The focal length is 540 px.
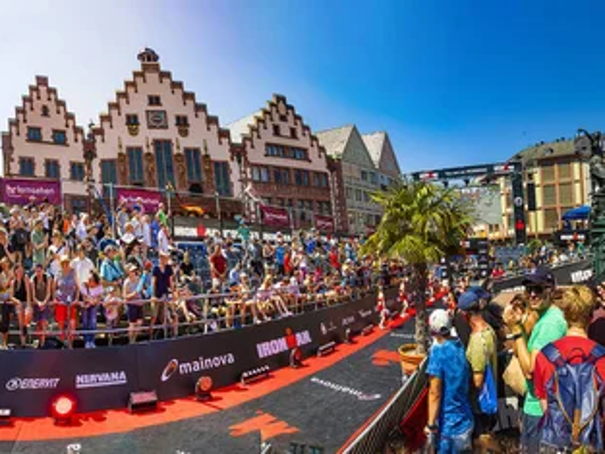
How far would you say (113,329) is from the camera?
1003 cm

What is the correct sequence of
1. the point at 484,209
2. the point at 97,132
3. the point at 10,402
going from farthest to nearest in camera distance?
the point at 484,209
the point at 97,132
the point at 10,402

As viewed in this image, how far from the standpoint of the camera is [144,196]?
2232cm

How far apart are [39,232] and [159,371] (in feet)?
23.2

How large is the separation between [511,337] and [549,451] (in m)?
0.96

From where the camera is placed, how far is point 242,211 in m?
41.9

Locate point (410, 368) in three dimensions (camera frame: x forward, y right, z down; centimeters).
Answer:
(1019, 184, 251)

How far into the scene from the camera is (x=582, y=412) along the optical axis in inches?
162

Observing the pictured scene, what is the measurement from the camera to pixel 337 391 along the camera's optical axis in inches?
454

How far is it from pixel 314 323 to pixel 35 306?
739 centimetres

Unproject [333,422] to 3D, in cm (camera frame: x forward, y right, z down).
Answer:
(968, 48, 339)

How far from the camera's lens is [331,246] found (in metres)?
26.2

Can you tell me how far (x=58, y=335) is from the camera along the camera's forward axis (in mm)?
9708

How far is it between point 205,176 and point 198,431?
1342 inches

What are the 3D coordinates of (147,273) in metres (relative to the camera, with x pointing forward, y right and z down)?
(12.30, -3.63, 1.09)

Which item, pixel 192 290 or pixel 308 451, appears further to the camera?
pixel 192 290

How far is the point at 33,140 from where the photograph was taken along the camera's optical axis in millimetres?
35883

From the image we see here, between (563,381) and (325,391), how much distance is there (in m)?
7.82

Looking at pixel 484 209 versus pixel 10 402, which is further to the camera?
pixel 484 209

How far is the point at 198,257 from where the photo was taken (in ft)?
73.9

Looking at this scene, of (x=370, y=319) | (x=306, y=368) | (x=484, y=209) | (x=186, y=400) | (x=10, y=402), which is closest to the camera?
(x=10, y=402)

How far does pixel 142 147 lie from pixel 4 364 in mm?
32537

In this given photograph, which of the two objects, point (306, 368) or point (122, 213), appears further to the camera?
point (122, 213)
